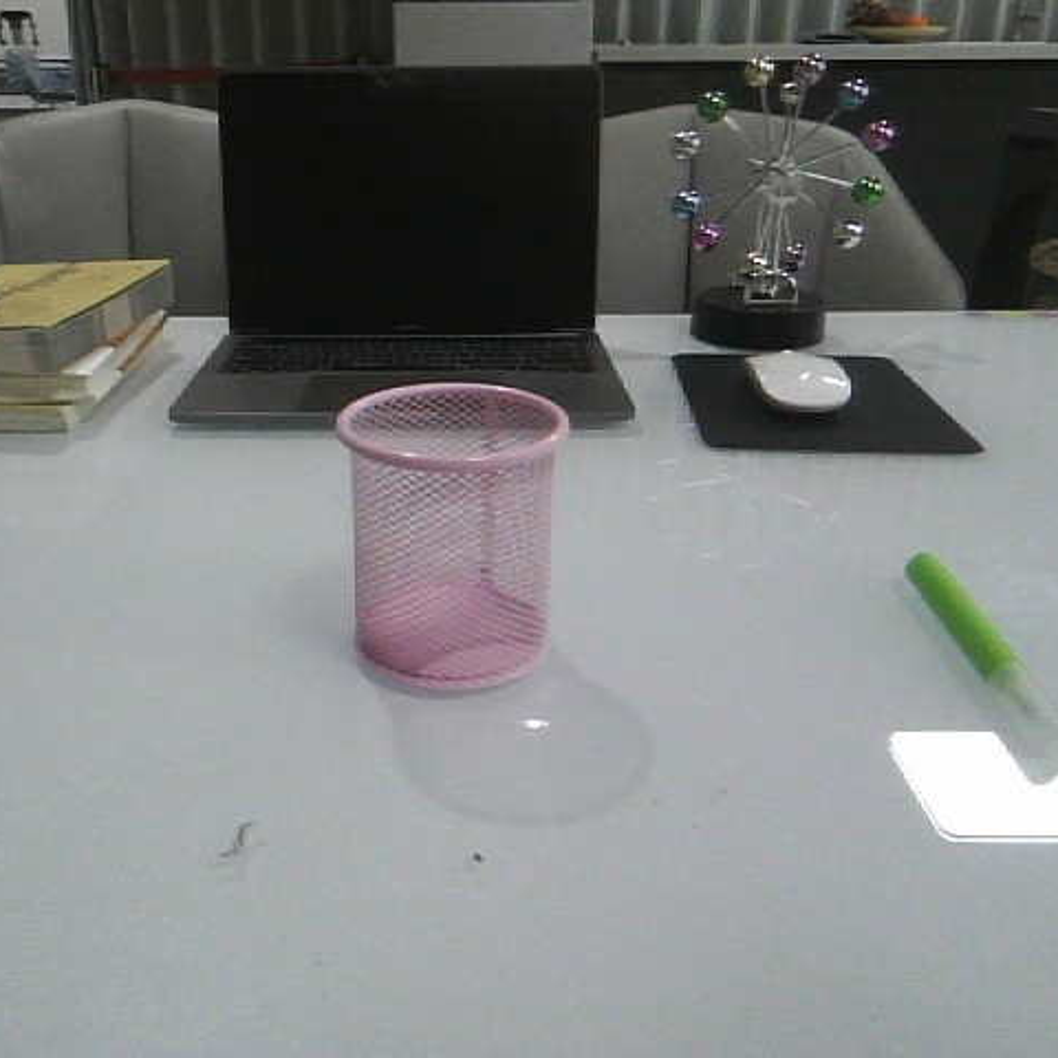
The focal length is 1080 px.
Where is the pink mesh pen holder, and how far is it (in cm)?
(455, 483), 38.5 cm
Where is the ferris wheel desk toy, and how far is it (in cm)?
(776, 155), 85.2 cm
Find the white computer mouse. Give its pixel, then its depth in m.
(787, 382), 0.705 m
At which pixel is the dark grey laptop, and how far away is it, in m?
(386, 225), 0.868 m
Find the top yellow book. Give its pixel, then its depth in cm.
(49, 318), 71.9 cm
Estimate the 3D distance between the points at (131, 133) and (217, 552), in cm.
89.1
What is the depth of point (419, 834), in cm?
35.2
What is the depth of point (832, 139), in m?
1.110
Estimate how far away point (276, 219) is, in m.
0.870
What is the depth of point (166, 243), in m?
1.235
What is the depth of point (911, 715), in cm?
41.0
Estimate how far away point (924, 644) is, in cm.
45.7
